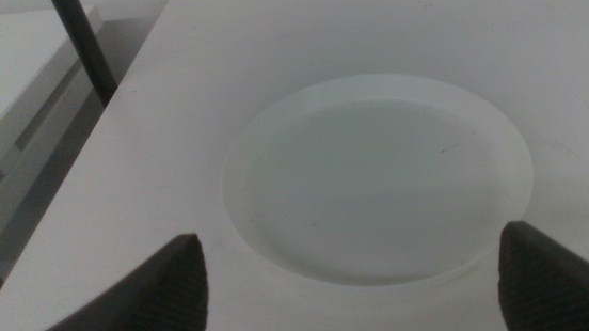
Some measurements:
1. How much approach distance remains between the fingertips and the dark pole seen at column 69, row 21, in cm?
29 centimeters
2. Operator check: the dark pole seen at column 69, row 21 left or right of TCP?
left
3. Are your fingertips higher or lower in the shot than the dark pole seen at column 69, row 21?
lower
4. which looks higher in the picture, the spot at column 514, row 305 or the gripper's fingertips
the gripper's fingertips
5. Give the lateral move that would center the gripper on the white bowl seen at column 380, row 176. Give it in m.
right 0.02 meters
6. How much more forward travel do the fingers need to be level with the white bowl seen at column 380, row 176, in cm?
18 centimeters
